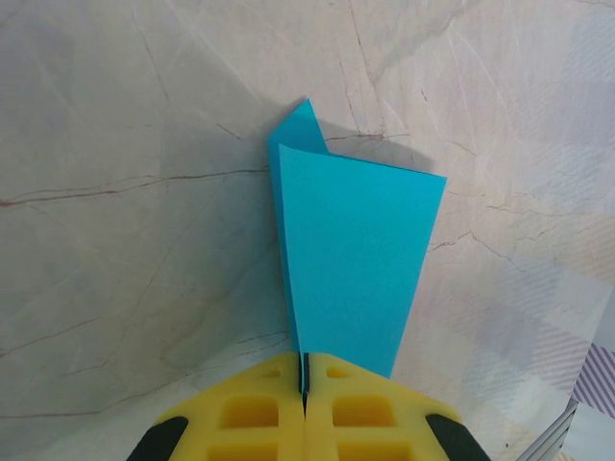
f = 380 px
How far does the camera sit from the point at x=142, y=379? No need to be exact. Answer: approximately 9 centimeters
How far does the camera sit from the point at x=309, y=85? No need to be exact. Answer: approximately 10 centimeters
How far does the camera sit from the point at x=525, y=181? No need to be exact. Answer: approximately 20 centimeters
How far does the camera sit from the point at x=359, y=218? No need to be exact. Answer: approximately 12 centimeters
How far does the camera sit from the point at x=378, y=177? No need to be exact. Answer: approximately 12 centimeters
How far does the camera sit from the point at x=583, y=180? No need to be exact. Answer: approximately 26 centimeters
